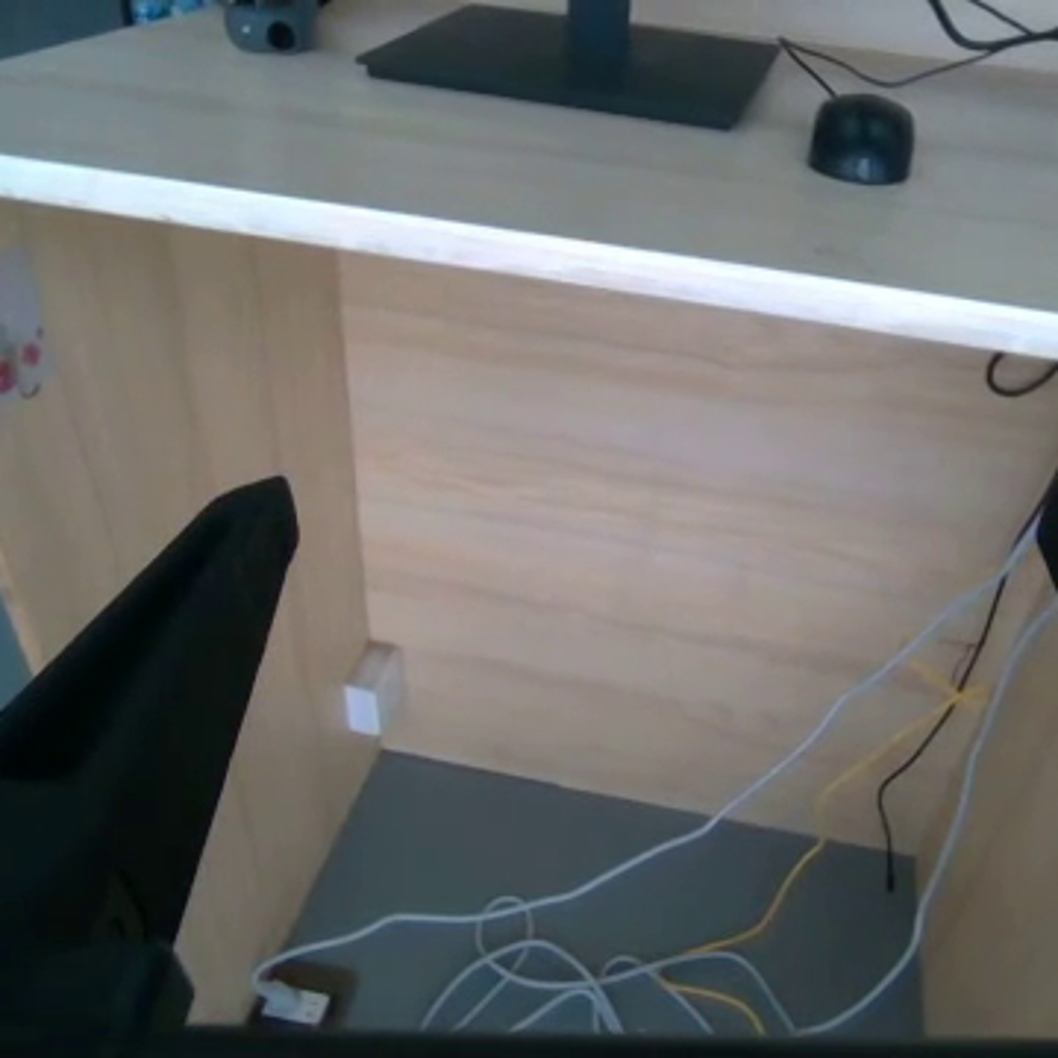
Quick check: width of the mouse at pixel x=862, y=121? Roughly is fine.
48 mm.
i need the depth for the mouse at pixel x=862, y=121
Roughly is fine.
457 mm.
